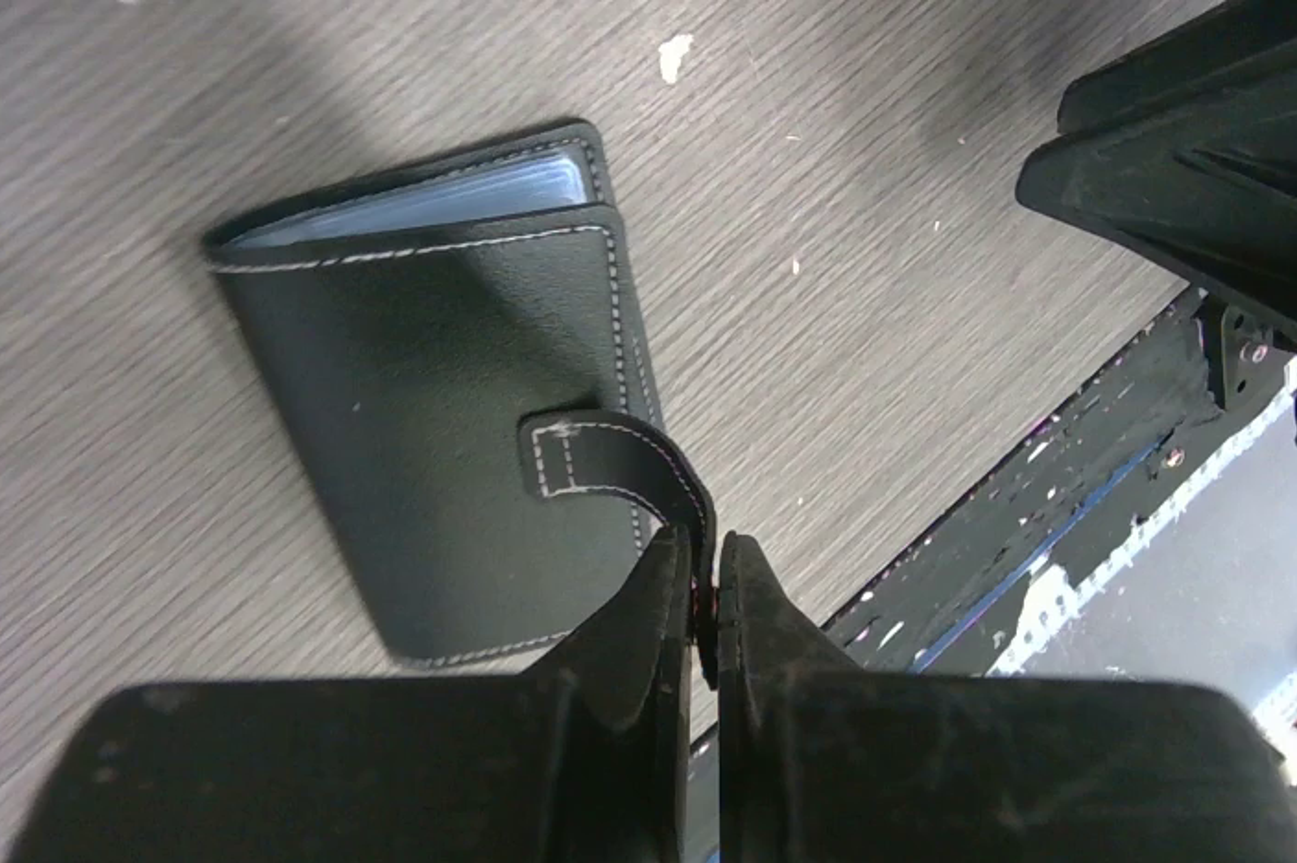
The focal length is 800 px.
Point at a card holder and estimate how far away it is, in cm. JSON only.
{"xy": [428, 284], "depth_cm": 15.6}
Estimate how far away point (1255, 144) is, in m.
0.16
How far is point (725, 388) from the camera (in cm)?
22.1
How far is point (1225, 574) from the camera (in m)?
0.46
